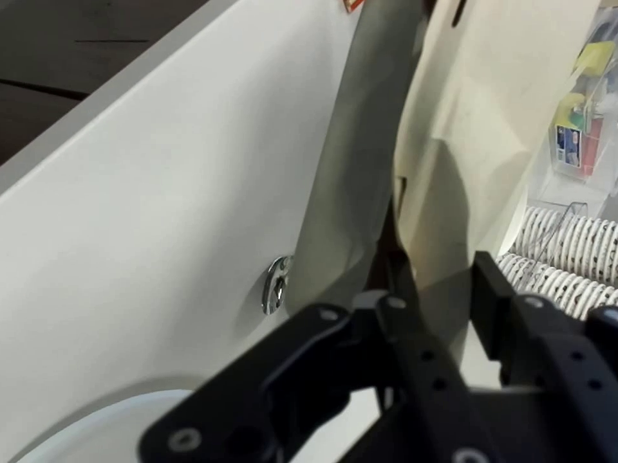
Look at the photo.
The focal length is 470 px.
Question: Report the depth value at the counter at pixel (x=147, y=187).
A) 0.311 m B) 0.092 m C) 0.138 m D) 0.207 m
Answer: A)

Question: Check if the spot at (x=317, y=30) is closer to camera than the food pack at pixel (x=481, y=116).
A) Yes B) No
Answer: B)

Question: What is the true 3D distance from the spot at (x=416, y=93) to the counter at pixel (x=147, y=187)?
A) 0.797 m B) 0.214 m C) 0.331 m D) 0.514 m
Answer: B)

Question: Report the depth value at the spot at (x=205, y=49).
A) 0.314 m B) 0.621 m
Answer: A)

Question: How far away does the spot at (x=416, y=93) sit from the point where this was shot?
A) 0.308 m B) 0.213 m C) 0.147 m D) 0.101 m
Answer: C)

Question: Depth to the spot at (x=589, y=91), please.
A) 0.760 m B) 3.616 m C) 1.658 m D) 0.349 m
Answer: A)

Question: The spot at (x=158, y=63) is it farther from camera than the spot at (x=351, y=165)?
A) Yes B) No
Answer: A)

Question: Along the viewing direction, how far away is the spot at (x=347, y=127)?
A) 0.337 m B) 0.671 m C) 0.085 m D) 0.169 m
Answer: D)

